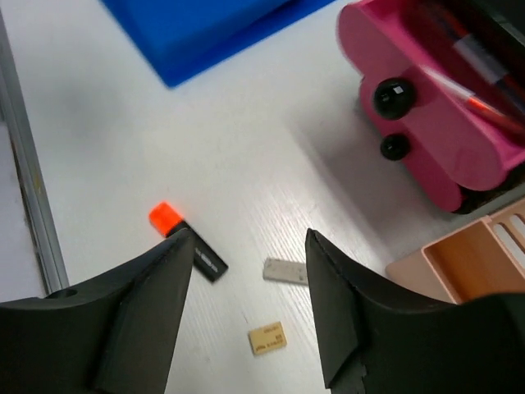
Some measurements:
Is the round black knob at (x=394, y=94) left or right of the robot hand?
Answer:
right
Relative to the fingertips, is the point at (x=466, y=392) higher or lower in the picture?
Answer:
lower
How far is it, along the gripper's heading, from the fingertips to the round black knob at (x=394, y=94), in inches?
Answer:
~4.8 in
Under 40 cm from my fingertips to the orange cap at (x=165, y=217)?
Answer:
yes
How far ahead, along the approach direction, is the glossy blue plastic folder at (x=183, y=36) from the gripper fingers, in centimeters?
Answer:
~38.2 cm
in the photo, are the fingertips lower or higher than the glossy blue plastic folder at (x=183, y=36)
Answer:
lower
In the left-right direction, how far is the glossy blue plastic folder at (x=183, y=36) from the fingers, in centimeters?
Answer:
10.8 cm to the left
